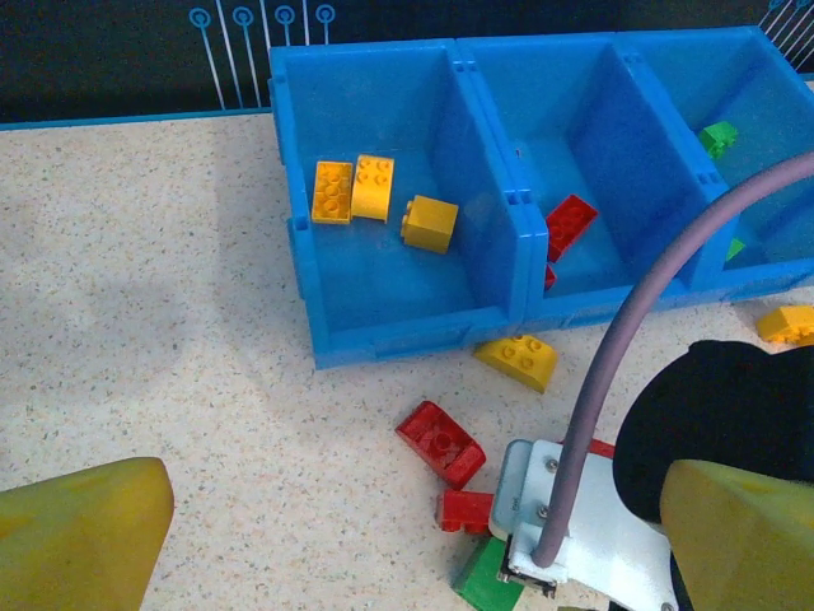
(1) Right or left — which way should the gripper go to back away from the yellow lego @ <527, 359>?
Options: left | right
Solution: left
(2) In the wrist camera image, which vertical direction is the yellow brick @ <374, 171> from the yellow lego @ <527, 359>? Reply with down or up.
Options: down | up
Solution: up
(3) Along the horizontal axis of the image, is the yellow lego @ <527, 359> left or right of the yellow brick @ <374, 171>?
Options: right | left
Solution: right
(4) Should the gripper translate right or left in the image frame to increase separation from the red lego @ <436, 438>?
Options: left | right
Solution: left
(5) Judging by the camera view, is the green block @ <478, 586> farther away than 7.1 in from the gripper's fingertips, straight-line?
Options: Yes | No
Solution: Yes
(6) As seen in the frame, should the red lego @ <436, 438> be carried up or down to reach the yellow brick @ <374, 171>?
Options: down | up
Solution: up
